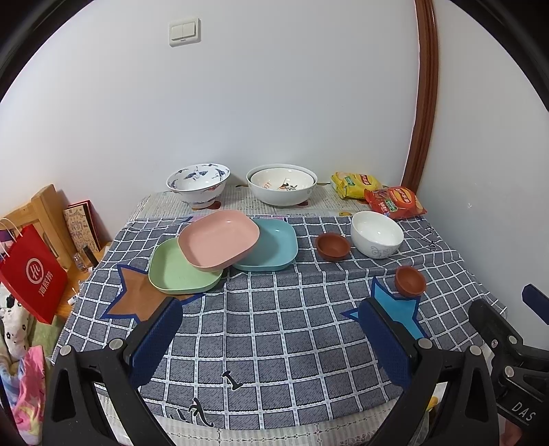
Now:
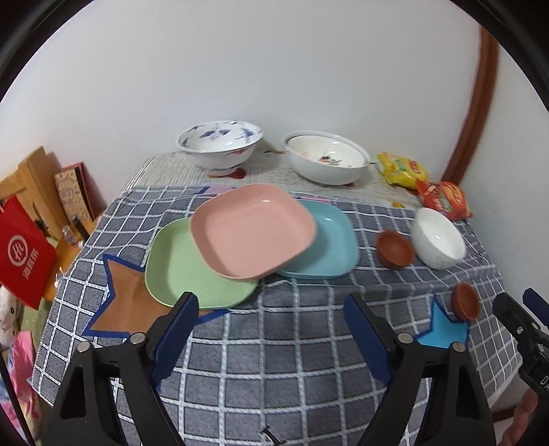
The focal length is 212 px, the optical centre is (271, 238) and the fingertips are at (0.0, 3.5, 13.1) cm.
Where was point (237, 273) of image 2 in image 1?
[206, 265]
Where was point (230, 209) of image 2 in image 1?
[205, 229]
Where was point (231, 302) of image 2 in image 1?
[205, 286]
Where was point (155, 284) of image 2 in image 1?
[156, 279]
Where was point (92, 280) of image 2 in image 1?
[109, 282]
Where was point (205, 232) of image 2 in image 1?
[188, 244]
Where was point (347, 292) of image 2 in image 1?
[287, 278]
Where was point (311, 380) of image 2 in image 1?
[261, 338]
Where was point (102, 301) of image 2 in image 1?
[117, 294]
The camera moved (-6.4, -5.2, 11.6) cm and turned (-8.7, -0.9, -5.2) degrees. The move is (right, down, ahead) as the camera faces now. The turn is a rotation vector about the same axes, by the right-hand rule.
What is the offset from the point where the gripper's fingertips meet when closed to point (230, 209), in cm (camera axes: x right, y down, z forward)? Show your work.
In image 1: (205, 229)
Lens distortion: too large to triangulate
Depth by eye ≈ 29.7 cm
Right of the camera = (x − centre x) × depth ÷ focal length = (230 − 271) × 29.7 ÷ 212 = -5.7 cm
Down from the camera = (y − centre y) × depth ÷ focal length = (209 − 238) × 29.7 ÷ 212 = -4.1 cm
From the fingertips = (right, down, depth) − fingertips = (-5.7, -4.1, 29.7) − (0.0, 3.5, 13.1) = (-5.7, -7.6, 16.6) cm
Would closing now pinch that exact spot? no
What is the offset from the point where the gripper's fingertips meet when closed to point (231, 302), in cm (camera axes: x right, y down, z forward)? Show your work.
In image 1: (205, 286)
Lens distortion: small
With the camera's turn undone = (205, 286) rotated by (8.7, 0.9, 5.2) degrees = (207, 247)
Shift in y = 247 − 302 = -55 px
Pixels from centre = 247 − 238 = 9 px
Depth = (focal length × move down − pixels from centre × move ahead) ÷ shift = (212 × (-5.2) − 9 × 11.6) ÷ (-55) = (-1102.4 − 104.4) ÷ (-55) = -1206.8 ÷ (-55) = 21.9 cm
Right of the camera ≈ -4.2 cm
Down from the camera ≈ 6.8 cm
From the fingertips = (right, down, depth) − fingertips = (-4.2, 6.8, 21.9) − (0.0, 3.5, 13.1) = (-4.2, 3.3, 8.8) cm
Would closing now pinch that exact spot? no
